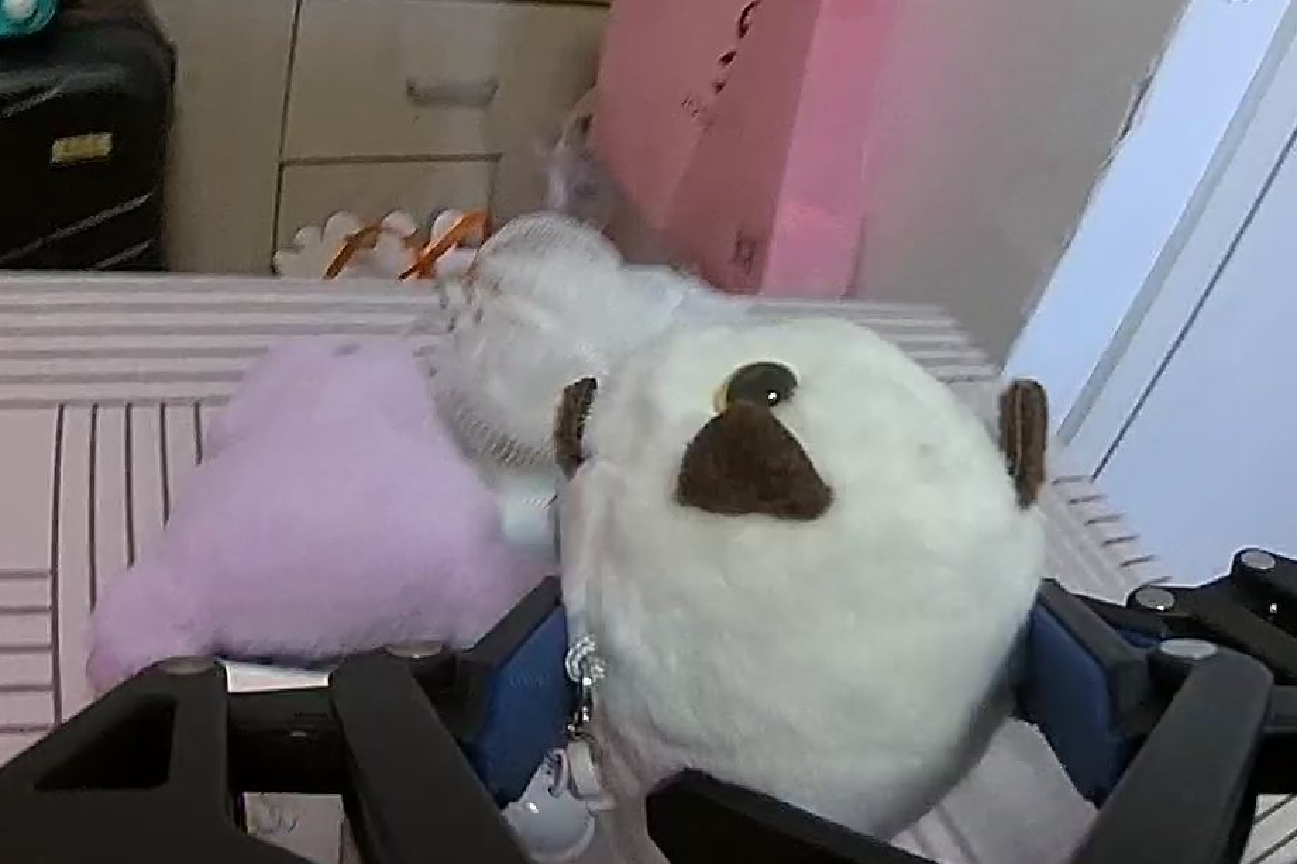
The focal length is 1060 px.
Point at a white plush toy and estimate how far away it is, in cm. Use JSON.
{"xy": [797, 541], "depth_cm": 12.5}
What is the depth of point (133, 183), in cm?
68.6
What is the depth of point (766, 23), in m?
0.728
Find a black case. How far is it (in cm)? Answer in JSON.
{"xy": [30, 154], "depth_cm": 61.0}
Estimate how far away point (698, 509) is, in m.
0.128
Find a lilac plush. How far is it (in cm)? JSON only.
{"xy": [327, 529], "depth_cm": 20.4}
